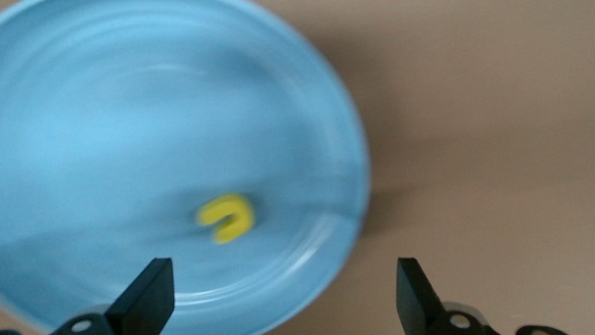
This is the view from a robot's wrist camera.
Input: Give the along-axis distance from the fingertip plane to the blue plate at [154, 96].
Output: Around 2.7cm forward.
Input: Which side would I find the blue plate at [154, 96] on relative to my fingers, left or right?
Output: The answer is left.
